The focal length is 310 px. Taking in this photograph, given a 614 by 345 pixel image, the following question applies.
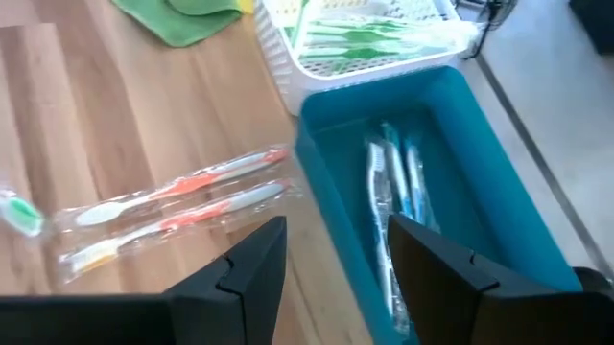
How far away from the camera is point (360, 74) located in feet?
0.865

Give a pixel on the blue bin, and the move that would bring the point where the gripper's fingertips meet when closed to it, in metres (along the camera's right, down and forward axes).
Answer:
[451,172], offset (0.147, -0.018, 0.245)

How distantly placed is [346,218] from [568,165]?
1924mm

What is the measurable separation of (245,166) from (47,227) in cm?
16.1

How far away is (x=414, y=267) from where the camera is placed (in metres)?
0.084

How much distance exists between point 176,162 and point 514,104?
73.52 inches

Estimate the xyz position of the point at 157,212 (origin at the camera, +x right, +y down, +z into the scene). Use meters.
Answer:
(-0.133, 0.034, 0.265)

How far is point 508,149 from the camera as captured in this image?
5.090 ft

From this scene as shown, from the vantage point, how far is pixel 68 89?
0.913 ft

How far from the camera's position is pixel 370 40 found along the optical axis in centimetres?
30.9

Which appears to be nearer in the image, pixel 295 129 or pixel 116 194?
pixel 116 194

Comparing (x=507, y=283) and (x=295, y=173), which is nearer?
(x=507, y=283)

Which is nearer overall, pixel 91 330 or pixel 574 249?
pixel 91 330

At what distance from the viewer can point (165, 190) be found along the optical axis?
0.883 feet

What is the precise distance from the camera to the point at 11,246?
23.1 cm

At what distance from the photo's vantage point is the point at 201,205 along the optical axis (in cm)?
27.6

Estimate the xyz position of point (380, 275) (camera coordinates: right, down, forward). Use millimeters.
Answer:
(62, 96, 288)

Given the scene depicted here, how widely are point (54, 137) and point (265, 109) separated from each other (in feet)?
0.608
